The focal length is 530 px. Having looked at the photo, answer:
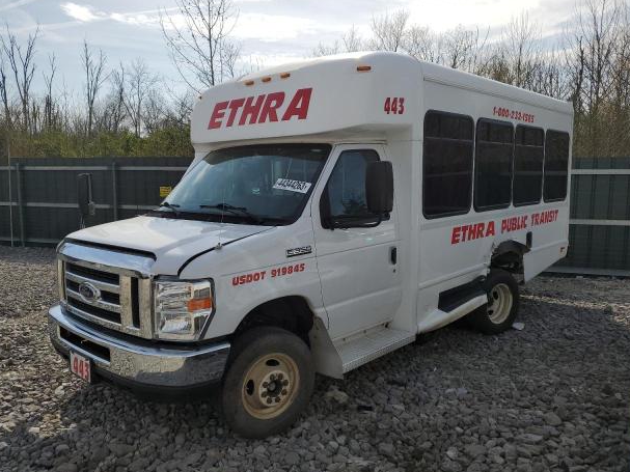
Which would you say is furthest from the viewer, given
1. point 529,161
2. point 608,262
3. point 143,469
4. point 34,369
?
point 608,262

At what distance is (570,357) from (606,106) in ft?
39.4

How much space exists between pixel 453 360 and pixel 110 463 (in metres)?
3.38

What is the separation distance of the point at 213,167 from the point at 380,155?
4.85 ft

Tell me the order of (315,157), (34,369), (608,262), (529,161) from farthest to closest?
(608,262), (529,161), (34,369), (315,157)

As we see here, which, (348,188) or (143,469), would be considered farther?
(348,188)

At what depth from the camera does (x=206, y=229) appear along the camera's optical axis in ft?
12.7

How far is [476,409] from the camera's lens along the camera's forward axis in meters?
4.37

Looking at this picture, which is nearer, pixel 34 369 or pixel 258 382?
pixel 258 382

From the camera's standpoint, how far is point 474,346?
5.89m

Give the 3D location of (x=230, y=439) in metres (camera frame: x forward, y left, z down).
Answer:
(3.87, 0.61, 1.49)

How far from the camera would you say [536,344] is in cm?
592

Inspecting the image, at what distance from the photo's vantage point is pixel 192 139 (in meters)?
5.20

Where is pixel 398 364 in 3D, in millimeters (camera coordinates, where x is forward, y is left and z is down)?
(5316, -829, 1285)

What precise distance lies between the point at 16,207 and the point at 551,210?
11.9 m

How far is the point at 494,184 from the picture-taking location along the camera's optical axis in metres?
5.94

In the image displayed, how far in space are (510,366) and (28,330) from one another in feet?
17.9

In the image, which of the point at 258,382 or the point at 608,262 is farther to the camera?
the point at 608,262

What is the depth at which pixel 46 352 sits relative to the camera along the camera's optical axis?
18.4ft

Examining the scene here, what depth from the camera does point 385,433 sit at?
159 inches

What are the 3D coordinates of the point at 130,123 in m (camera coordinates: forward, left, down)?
(31.87, 11.10, -6.74)

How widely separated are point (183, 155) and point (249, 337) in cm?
1233

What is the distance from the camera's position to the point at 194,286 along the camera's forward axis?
3309mm
